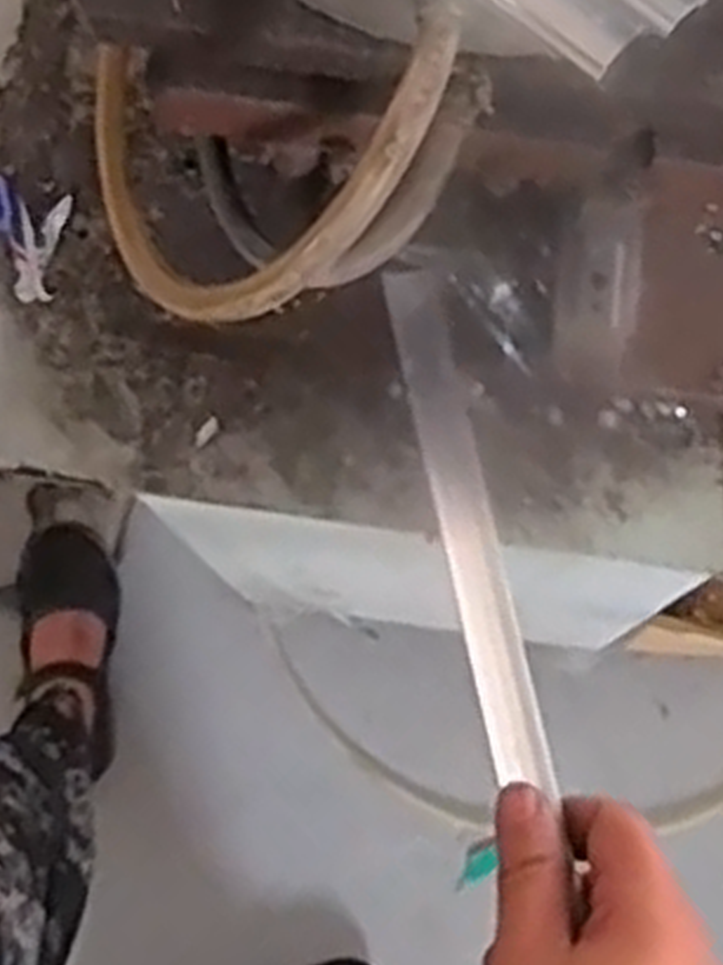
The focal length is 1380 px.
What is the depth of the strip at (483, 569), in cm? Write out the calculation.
Opposite edges: (407, 266), (529, 789)
True size: about 19.1 cm
Size in pixels = sqrt((529 - 407)^2 + (789 - 266)^2) = 537 px
Depth = focal length * true size / size in pixels = 1380 * 19.1 / 537 = 49.1 cm
